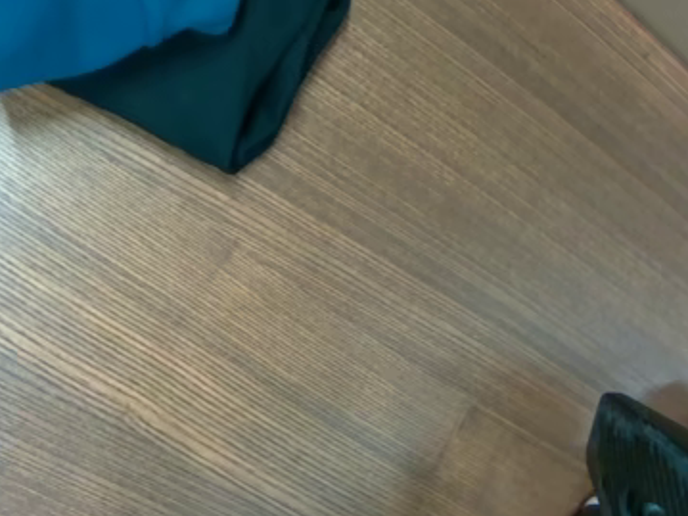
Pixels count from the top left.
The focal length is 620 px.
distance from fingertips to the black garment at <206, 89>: 8.1 inches
